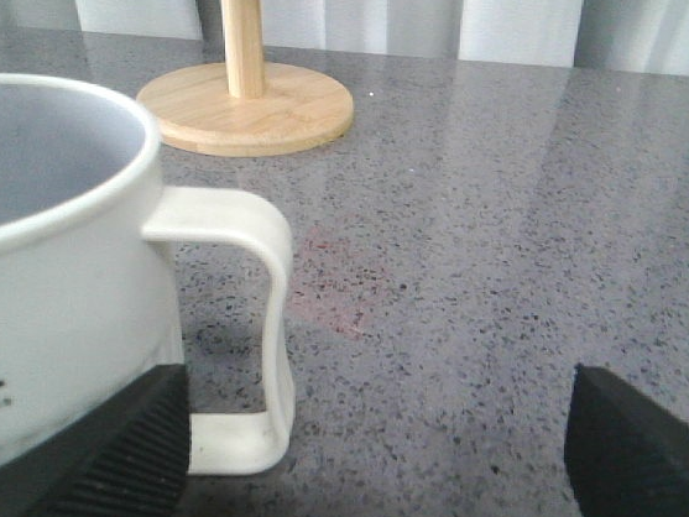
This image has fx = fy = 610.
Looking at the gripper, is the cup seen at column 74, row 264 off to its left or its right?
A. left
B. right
A
